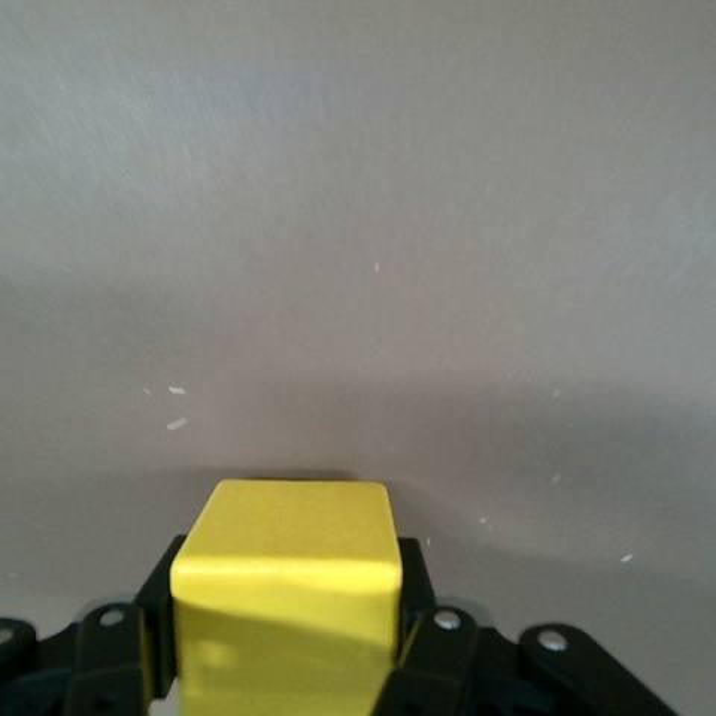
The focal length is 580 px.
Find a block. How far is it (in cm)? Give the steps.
Position in the image: (287, 575)
Edges: (173, 598), (399, 598)
Span in the image = 399 - 173 = 226 px
Real span: about 4.9 cm
Depth = focal length * real span / span in the image = 580 * 4.9 / 226 = 12.6 cm
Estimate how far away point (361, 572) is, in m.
0.126
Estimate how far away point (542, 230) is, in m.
0.168
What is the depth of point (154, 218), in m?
0.172
